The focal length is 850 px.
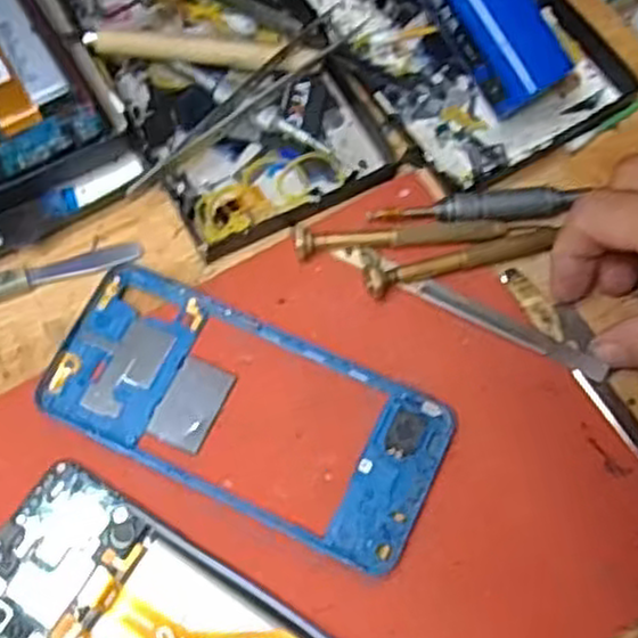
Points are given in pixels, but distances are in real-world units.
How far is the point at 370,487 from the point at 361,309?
2.98 inches

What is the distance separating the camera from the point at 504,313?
360 mm

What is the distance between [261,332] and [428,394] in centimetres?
7.3

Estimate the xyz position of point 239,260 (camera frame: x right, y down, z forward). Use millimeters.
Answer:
(-35, -25, 371)

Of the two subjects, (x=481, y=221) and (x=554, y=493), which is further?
(x=481, y=221)

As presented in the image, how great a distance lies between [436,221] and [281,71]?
0.10 meters

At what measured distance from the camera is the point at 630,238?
0.32m

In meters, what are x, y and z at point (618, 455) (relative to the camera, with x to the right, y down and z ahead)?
(0.117, 0.054, 0.340)

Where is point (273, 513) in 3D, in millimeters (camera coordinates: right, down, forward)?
(-18, 75, 325)

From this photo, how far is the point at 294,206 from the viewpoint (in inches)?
14.96

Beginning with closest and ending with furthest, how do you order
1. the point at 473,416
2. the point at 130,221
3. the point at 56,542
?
the point at 56,542 < the point at 473,416 < the point at 130,221

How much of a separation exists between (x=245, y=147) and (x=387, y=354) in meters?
0.12

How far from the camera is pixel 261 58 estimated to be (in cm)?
38.6

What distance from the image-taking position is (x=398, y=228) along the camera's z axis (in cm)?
36.8

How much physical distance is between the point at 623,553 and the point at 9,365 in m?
0.26

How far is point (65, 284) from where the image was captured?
0.36m

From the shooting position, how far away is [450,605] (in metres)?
0.31

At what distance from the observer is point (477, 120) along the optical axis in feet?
1.31

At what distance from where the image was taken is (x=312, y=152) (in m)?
0.39

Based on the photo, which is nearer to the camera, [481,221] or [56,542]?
[56,542]

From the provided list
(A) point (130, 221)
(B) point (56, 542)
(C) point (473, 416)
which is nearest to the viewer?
(B) point (56, 542)

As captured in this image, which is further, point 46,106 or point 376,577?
point 46,106

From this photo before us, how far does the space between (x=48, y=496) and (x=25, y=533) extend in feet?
0.05
